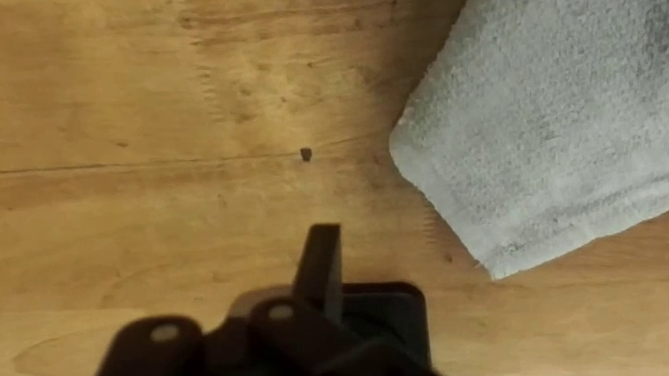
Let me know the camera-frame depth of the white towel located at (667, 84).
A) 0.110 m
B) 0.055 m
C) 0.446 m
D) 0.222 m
D) 0.222 m
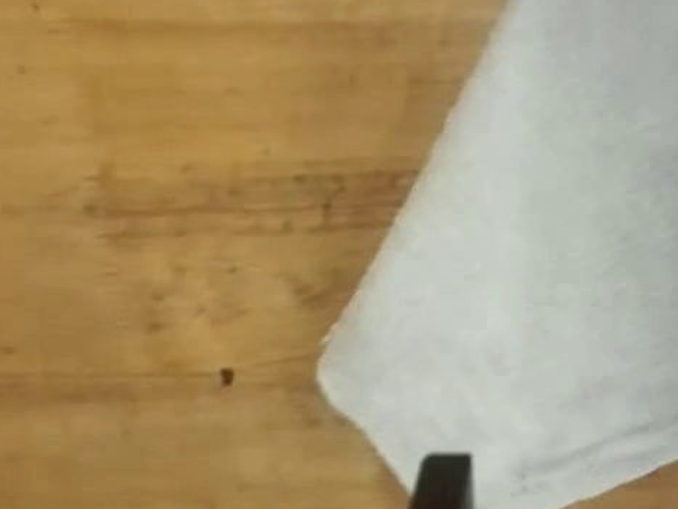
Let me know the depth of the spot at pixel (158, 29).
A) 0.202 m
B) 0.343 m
B) 0.343 m
